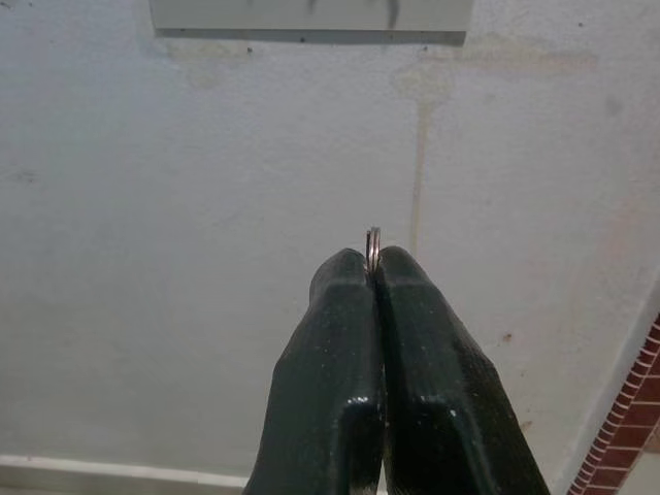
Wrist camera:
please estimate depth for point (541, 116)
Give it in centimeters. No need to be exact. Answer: 41
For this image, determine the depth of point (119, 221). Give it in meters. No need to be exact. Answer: 0.52
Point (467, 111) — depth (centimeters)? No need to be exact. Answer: 42
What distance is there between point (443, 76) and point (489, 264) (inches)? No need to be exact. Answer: 9
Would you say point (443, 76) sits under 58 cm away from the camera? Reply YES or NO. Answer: YES
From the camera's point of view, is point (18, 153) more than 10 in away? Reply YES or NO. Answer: YES
